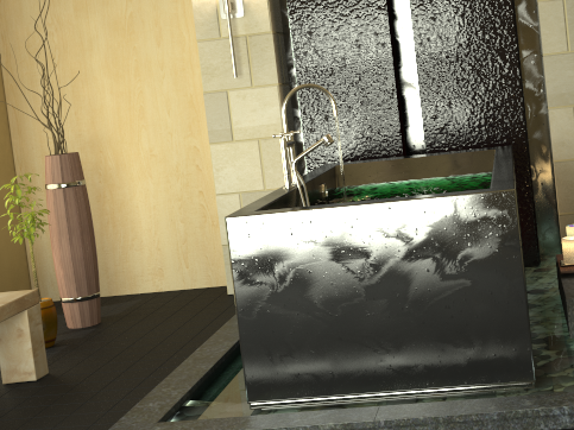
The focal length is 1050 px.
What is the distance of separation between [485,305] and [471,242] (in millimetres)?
234

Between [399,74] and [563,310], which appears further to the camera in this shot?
[399,74]

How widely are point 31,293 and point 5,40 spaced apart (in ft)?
8.15

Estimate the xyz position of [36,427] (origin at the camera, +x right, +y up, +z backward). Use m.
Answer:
(-0.96, -0.82, -4.25)

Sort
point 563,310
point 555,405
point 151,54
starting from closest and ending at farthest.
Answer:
point 555,405 → point 563,310 → point 151,54

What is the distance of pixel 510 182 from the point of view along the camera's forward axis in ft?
12.8

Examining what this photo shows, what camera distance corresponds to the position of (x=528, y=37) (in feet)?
20.3

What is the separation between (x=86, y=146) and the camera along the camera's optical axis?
22.6 ft

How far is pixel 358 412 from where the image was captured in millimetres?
3593

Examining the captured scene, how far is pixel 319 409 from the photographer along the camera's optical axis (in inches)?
154

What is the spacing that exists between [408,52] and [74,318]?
2486mm

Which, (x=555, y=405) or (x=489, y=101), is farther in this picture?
(x=489, y=101)

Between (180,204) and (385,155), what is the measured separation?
143 cm

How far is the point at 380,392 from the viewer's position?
12.7 feet

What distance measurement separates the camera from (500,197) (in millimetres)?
3695

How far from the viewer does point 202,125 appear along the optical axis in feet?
22.0

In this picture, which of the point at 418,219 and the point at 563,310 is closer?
the point at 418,219

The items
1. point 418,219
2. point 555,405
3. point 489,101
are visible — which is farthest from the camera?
point 489,101

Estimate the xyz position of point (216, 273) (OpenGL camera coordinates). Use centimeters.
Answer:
(-44, -37, -682)

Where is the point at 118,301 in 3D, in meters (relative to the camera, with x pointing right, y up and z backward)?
(-1.04, -0.53, -6.77)

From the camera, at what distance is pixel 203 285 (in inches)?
269

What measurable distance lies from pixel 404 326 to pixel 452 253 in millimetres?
319

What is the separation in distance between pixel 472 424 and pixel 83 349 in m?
2.63
